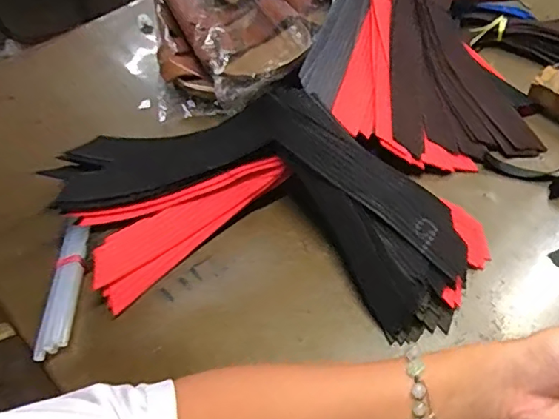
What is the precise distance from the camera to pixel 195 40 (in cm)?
59.2

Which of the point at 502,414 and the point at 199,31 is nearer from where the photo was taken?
the point at 502,414

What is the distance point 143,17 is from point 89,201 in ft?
1.041

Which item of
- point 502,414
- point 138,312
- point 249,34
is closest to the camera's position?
point 502,414

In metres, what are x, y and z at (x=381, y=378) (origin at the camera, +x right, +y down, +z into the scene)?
(0.059, 0.097, 0.292)

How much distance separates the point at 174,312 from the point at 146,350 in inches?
1.47

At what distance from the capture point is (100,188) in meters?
0.496

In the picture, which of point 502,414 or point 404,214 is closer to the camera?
point 502,414

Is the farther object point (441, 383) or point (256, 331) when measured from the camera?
point (256, 331)

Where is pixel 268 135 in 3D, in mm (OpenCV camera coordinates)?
(-8, -66, 474)

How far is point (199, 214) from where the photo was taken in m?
0.492

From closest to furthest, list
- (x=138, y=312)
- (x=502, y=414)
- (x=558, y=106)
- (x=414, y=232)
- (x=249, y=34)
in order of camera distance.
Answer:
(x=502, y=414), (x=414, y=232), (x=138, y=312), (x=558, y=106), (x=249, y=34)

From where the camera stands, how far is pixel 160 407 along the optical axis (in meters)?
0.319

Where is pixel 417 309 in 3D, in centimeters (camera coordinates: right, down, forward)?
(11.2, 8.1, 41.0)

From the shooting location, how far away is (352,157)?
0.454 m

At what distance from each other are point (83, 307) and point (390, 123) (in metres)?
0.324

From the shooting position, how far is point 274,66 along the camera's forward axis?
562mm

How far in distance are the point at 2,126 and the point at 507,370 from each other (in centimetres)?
77.8

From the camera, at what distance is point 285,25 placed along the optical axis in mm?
573

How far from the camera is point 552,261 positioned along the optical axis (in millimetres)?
449

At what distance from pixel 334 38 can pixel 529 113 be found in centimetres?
22.9

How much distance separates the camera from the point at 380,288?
1.397ft

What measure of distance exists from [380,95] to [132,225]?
0.265m
